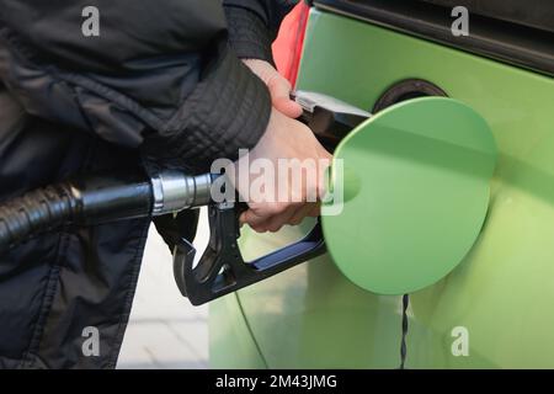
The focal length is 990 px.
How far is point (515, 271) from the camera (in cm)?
85.7
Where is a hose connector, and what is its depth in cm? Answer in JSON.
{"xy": [179, 191], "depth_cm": 84.3}
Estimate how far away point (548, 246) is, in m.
0.832
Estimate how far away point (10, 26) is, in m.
0.751
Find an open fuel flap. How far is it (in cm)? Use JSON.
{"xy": [410, 193], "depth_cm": 87.3}
